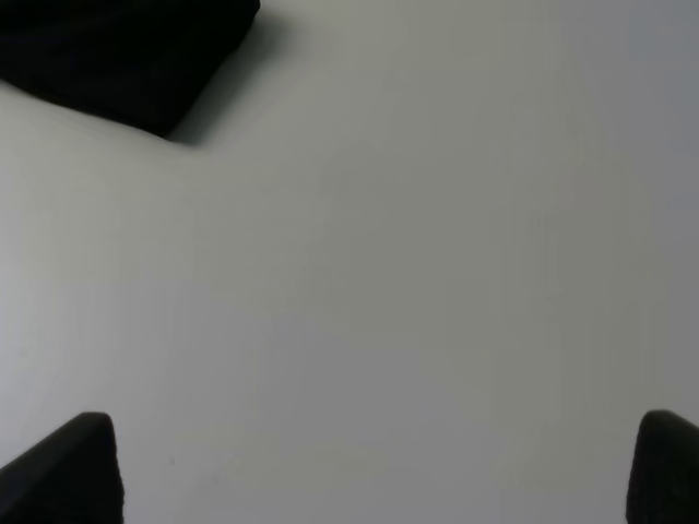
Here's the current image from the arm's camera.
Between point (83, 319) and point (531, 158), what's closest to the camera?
point (83, 319)

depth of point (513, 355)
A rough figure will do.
386 mm

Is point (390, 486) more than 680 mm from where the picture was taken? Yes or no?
no

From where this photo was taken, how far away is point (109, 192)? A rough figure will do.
454 mm

